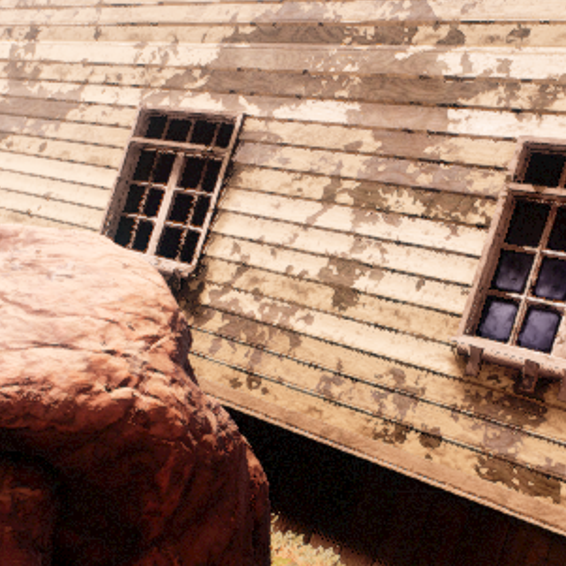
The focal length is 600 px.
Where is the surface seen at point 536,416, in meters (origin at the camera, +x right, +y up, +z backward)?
(1.62, -0.84, -3.55)

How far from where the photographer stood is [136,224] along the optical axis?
648cm

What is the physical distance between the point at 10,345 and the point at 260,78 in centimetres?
390

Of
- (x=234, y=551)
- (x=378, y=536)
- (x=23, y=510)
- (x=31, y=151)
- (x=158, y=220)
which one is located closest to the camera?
(x=23, y=510)

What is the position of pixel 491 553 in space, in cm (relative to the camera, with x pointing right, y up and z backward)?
(136, -178, -355)

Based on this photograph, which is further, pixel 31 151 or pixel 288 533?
pixel 31 151

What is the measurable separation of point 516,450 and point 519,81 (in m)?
2.60

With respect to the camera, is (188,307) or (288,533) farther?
(188,307)

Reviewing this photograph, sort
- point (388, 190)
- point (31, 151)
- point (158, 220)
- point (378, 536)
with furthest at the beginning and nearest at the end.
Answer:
point (31, 151) > point (158, 220) > point (388, 190) > point (378, 536)

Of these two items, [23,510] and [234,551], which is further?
[234,551]

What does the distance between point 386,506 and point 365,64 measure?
3505mm

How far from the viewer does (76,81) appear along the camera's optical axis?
7583mm

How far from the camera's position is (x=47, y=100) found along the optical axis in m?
7.84

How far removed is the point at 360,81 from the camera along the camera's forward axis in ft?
17.1

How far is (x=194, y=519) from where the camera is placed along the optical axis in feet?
9.17

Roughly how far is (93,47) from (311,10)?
2.84 m

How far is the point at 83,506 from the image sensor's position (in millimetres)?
2747

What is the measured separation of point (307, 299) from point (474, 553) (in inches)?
91.8

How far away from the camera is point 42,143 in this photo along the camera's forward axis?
25.2 ft

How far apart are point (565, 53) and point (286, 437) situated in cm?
345

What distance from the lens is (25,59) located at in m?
8.29

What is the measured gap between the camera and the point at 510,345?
3.83 m

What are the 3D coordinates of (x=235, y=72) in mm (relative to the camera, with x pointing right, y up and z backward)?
(-343, 1844, -6132)
